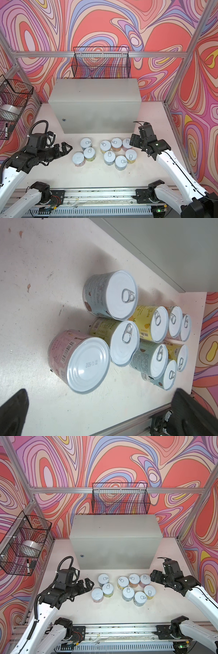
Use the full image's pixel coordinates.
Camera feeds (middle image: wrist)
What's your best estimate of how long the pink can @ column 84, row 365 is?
94 millimeters.

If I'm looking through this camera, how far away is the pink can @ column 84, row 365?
200 millimeters.

